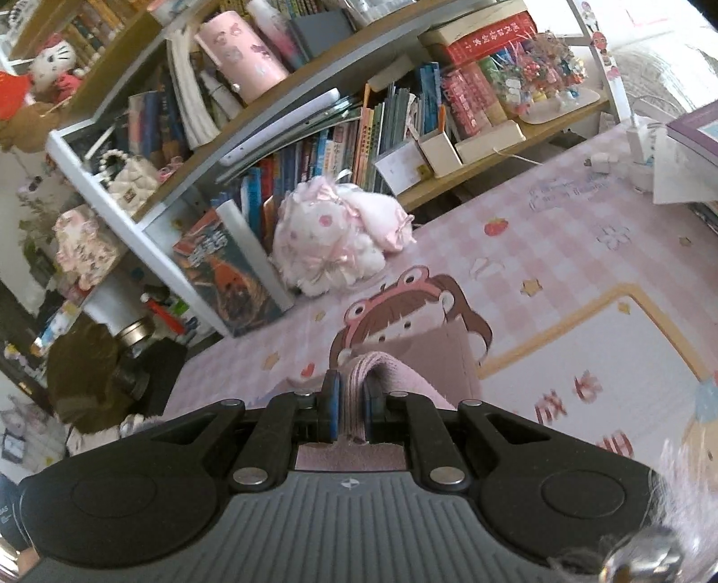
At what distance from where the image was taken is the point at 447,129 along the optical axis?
19.55 inches

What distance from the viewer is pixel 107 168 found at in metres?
0.508

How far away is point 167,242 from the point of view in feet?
2.092

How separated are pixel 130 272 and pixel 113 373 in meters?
0.450

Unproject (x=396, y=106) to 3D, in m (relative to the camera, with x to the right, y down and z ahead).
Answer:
(0.085, -0.333, 0.508)

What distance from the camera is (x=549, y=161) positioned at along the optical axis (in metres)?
0.450

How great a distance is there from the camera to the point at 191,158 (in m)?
0.488

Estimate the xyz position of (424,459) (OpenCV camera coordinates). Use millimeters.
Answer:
(15, 32, 60)

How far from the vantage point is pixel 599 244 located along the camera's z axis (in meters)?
0.295

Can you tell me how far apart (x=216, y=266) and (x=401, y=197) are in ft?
1.164

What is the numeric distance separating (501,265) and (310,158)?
0.377 m

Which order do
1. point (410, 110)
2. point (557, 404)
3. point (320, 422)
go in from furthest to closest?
point (410, 110)
point (557, 404)
point (320, 422)

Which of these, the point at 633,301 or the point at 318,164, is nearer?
the point at 633,301

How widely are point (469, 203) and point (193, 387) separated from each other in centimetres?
63.6

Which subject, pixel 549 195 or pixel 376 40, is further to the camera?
pixel 376 40

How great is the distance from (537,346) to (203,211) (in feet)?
2.690

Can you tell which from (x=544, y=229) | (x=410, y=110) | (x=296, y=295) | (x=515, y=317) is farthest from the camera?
(x=296, y=295)

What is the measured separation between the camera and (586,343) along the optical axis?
0.790 ft

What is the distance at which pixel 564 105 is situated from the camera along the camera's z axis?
44.1cm

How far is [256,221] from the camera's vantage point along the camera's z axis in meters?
0.631

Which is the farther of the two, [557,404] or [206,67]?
[206,67]

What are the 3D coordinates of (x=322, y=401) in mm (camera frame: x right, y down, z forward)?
(-7, 31, 98)

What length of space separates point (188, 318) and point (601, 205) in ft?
2.784
